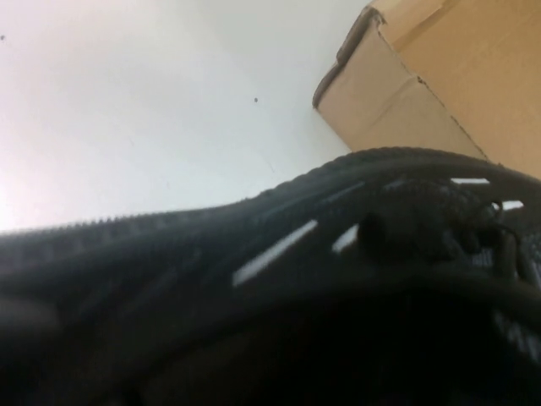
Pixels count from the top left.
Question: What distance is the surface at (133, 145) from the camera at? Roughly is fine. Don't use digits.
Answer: Thirty-four centimetres

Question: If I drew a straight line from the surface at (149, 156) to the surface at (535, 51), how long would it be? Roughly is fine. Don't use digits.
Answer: Twenty-eight centimetres

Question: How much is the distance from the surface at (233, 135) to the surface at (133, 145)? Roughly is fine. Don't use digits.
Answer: Seven centimetres

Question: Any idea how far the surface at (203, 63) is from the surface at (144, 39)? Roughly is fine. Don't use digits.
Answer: Four centimetres

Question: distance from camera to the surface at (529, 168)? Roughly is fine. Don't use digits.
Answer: Thirty-five centimetres

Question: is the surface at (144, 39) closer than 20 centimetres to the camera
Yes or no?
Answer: No

